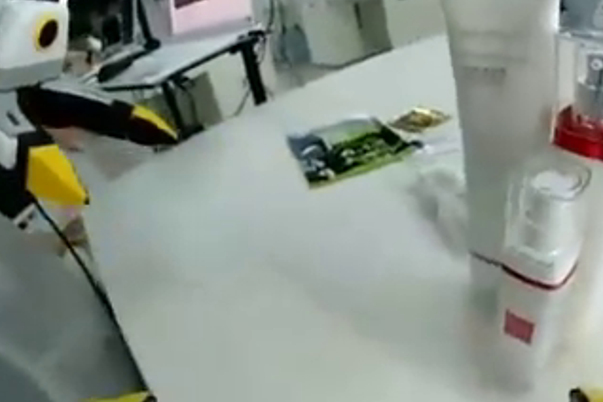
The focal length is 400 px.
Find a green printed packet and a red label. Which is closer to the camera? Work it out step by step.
Green printed packet: at (351, 146), depth ≈ 46.1 cm
Red label: at (520, 327), depth ≈ 16.2 cm
Compare the depths: 16.2 < 46.1
Closer to the camera: red label
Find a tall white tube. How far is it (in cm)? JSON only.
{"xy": [501, 107], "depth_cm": 17.5}
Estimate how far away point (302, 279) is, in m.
0.297
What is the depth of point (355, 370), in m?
0.223
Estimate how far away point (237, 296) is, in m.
0.292
